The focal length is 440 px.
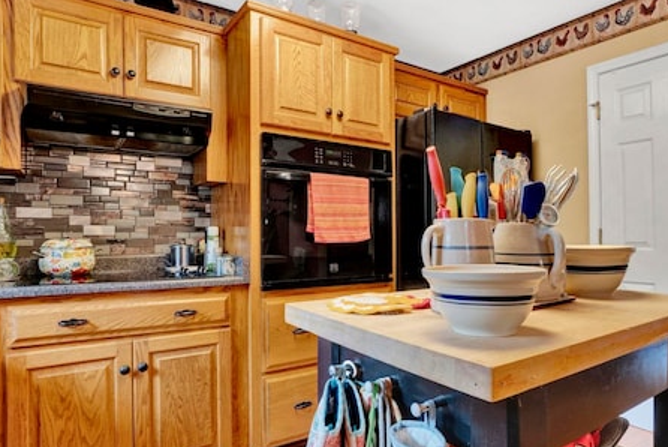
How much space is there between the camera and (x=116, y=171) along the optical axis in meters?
2.45

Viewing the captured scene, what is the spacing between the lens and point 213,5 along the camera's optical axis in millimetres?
2688

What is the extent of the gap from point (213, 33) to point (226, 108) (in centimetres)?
39

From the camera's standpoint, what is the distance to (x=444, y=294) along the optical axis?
0.66m

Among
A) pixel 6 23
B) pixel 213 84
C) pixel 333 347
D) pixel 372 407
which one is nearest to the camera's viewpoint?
pixel 372 407

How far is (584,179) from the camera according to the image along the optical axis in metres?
2.59

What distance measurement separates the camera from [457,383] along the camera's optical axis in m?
0.55

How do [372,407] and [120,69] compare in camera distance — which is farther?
[120,69]

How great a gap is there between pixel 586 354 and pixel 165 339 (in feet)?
5.80

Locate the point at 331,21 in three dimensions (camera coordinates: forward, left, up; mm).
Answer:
(2749, 0, 1253)

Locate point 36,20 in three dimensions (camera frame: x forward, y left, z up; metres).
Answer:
(2.04, 1.25, 0.86)

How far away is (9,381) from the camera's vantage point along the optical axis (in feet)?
5.70

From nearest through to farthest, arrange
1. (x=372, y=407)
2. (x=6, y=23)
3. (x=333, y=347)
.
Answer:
1. (x=372, y=407)
2. (x=333, y=347)
3. (x=6, y=23)

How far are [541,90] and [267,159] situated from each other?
1.97 meters

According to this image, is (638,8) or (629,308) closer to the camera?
(629,308)

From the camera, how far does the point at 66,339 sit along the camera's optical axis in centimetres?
182

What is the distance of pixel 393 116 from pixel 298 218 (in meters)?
0.86

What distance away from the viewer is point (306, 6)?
2.57 metres

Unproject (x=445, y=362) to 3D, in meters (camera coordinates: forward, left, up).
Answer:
(0.57, -0.15, -0.18)

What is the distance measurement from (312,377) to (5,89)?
6.08ft

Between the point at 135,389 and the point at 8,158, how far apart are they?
1.11 m

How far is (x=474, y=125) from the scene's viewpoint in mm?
2669

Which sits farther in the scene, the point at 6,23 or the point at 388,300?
the point at 6,23
